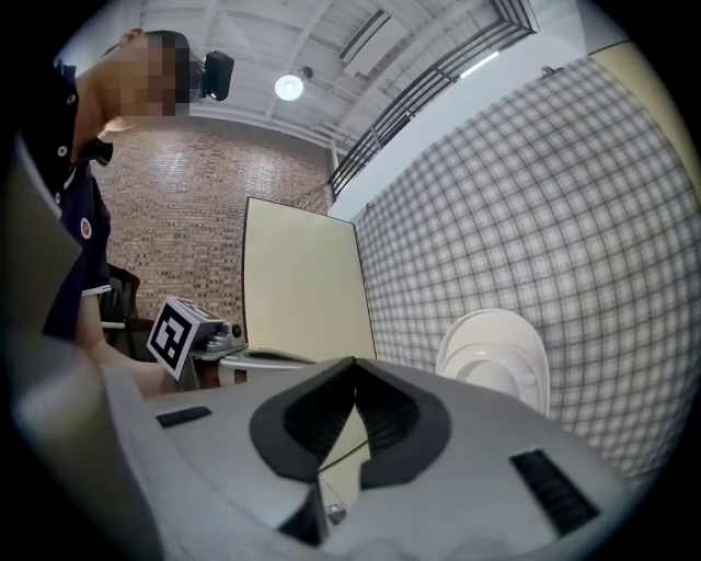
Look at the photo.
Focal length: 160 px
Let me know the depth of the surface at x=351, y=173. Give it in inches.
113 in
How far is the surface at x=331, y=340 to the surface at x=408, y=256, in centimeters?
70 cm
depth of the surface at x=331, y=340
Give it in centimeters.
103 cm
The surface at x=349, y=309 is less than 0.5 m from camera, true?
no
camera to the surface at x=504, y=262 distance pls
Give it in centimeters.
48 cm
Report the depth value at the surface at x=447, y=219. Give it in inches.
26 in
